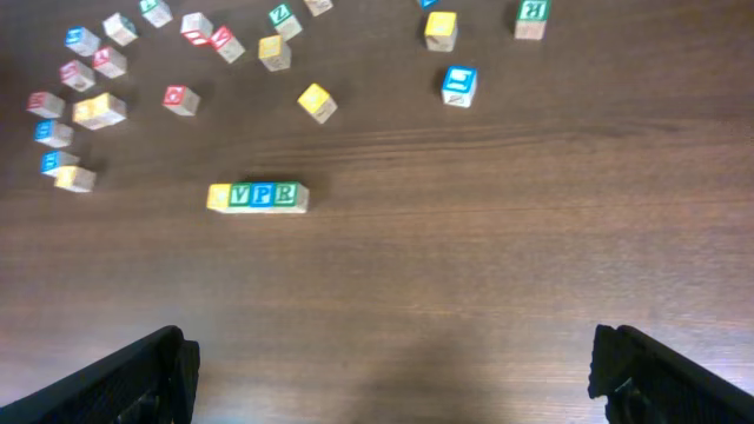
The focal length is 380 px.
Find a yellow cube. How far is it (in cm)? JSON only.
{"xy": [315, 100], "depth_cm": 46.8}
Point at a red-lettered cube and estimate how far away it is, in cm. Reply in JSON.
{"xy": [182, 99], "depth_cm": 53.4}
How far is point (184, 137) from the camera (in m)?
0.55
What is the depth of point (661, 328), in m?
0.34
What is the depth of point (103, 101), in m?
0.57
